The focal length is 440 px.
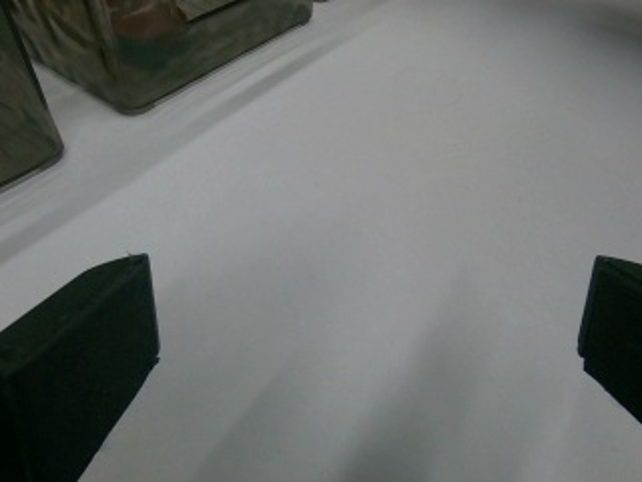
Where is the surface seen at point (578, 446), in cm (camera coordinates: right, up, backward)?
(7.9, -6.3, -13.1)

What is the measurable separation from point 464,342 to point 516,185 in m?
0.09

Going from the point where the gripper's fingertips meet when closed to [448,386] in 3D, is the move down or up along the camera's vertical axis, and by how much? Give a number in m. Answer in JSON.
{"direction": "down", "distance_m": 0.039}

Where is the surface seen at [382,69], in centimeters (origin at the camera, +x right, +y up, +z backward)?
(3.7, 10.2, -25.8)

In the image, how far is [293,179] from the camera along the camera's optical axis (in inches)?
7.59

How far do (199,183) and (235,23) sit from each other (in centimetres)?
9.9

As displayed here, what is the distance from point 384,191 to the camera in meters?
0.19

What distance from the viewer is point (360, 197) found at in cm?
19.0

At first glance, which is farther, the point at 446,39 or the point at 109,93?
the point at 446,39

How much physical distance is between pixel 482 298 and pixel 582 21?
0.29m

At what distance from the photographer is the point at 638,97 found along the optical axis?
0.27 m

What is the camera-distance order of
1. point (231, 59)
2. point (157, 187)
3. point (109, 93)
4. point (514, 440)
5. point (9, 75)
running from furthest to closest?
point (231, 59)
point (109, 93)
point (157, 187)
point (9, 75)
point (514, 440)

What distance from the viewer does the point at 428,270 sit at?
0.17 metres

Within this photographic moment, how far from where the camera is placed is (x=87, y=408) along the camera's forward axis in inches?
2.62

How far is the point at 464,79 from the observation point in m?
0.26

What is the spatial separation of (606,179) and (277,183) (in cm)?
16.5

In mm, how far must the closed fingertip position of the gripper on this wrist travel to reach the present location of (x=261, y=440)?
58

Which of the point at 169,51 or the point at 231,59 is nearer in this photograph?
the point at 169,51

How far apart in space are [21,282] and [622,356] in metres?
0.17

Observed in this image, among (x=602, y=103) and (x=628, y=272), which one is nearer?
(x=628, y=272)

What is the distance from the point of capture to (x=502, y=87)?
26.0cm

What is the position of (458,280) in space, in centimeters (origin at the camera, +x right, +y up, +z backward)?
(5.3, -1.5, -16.7)

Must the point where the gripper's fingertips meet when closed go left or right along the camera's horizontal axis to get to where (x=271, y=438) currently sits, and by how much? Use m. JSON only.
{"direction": "left", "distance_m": 0.026}

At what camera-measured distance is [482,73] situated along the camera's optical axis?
26.7cm

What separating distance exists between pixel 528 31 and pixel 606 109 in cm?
9.3

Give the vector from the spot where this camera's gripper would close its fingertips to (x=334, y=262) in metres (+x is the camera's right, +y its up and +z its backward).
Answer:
(-0.007, 0.000, -0.054)

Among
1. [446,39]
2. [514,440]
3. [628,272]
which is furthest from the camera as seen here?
[446,39]
